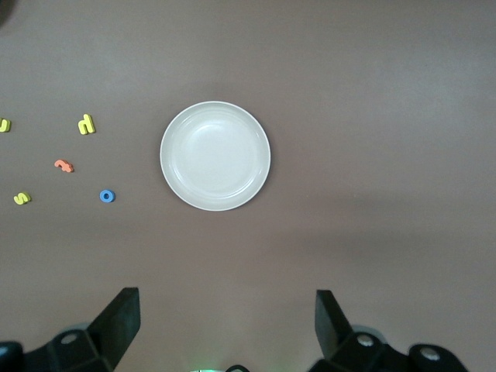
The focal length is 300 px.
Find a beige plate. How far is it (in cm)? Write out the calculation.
Position in the image: (215, 156)
Edges: (160, 156), (270, 156)
Apparent span = 270 - 160 = 110 px
Physical span ≈ 20.0 cm
Distance from the camera = focal length × physical span / apparent span = 300 × 20.0 / 110 = 54.5 cm
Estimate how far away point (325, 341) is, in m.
0.13
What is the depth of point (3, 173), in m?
0.57
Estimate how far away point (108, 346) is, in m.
0.12
